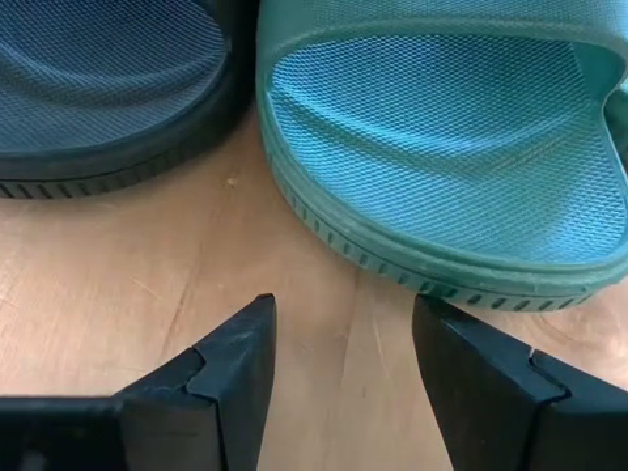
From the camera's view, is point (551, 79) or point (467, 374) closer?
point (467, 374)

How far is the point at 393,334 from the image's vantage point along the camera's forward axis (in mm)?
113

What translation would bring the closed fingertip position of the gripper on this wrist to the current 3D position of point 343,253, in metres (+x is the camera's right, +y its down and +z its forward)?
(0.002, -0.015, 0.002)

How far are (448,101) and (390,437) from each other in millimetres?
89

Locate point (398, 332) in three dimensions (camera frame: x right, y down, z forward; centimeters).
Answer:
(2.2, 2.6, 11.3)

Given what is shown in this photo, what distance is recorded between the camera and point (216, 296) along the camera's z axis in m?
0.113

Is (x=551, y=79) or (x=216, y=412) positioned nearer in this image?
(x=216, y=412)

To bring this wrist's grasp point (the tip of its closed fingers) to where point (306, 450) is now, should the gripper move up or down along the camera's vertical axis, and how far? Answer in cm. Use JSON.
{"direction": "down", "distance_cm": 3.0}

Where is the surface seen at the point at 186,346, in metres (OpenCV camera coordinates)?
(-0.033, 0.028, 0.106)

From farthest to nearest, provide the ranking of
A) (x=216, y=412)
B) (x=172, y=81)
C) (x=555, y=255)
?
(x=172, y=81) → (x=555, y=255) → (x=216, y=412)

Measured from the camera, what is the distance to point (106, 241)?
0.384 ft

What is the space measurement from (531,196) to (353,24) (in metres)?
0.061

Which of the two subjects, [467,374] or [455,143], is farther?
[455,143]

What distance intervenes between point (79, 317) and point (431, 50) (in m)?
0.123

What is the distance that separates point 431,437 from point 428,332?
3.2 cm

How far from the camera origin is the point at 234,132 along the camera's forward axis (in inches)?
5.42

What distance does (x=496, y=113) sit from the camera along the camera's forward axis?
118mm

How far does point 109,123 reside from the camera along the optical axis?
0.113 m

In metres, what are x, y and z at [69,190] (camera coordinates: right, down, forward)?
(-0.068, -0.013, 0.114)

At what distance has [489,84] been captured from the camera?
0.122m

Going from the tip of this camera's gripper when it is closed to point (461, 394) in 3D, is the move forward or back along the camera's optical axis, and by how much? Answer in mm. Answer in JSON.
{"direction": "back", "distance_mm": 36}

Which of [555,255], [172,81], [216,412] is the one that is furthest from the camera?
[172,81]

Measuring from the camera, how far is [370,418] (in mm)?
103

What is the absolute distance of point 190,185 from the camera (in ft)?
0.419

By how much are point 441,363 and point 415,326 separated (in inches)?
0.65

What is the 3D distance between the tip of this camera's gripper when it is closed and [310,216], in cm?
2.6

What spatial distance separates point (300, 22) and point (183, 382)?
81mm
